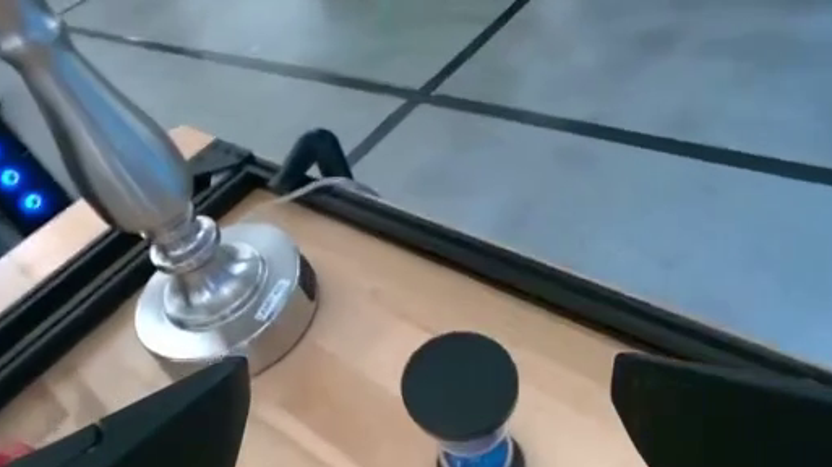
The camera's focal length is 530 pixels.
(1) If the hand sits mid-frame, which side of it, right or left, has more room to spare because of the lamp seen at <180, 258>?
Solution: Right.
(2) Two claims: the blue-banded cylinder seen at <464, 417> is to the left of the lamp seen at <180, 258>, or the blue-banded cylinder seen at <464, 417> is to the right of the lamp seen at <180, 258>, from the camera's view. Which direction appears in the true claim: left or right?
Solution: Right.
